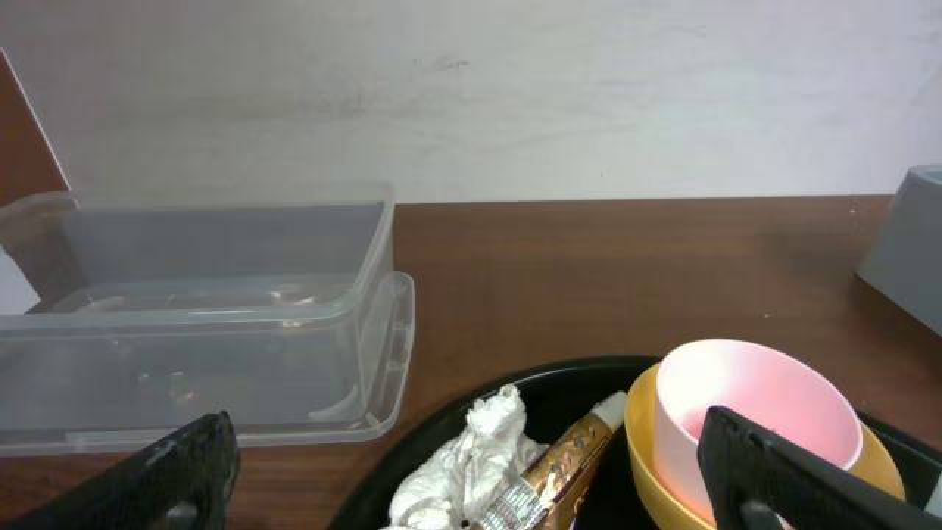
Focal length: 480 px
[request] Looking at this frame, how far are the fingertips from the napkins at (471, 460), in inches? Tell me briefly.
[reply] 7.1 inches in a straight line.
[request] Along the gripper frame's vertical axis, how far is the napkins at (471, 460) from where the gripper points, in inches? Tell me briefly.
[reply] Shift 5.4 inches down.
